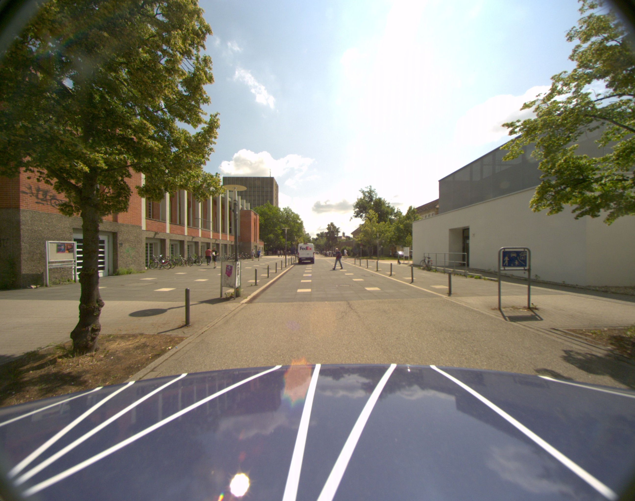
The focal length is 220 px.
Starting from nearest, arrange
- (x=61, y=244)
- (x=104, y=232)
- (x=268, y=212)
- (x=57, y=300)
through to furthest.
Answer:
(x=57, y=300) → (x=61, y=244) → (x=104, y=232) → (x=268, y=212)

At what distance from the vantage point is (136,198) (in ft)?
14.7

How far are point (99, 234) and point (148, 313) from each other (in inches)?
378

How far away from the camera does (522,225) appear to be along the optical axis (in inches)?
437

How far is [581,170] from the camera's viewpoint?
4.33m

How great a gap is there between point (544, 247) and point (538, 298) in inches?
174

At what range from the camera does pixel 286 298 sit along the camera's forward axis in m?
8.33

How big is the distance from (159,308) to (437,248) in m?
19.1

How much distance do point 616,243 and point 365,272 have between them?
11.5m

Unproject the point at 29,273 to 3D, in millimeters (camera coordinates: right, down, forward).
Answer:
(-11479, 817, 8855)

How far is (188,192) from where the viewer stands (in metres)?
3.99

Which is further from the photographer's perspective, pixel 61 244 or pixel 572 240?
pixel 61 244

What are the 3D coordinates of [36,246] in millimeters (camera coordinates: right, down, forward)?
(-11484, -260, 9059)

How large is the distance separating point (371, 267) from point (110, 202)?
19.2 metres

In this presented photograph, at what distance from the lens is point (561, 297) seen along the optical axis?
24.4 feet

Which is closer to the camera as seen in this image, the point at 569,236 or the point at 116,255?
the point at 569,236

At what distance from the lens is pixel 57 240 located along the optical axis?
9.83 m

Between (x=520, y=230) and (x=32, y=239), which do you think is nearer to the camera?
(x=32, y=239)

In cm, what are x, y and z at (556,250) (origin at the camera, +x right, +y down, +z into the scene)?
(1016, -11, 953)

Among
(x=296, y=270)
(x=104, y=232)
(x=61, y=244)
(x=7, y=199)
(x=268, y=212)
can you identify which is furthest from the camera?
(x=268, y=212)

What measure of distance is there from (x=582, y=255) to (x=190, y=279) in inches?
721

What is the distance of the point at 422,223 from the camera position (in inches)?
832

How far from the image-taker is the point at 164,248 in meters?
20.2
